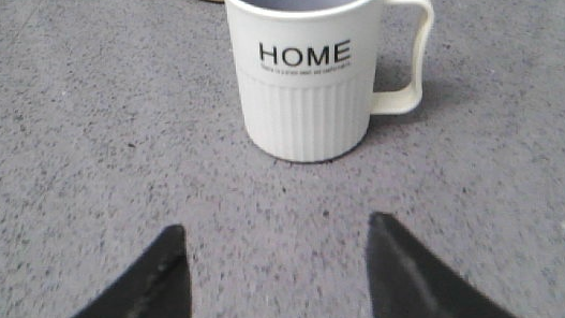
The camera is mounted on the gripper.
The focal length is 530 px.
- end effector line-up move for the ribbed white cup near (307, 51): right by 1.4 centimeters and up by 1.1 centimeters
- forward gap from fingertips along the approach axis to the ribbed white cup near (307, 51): 14.7 centimeters
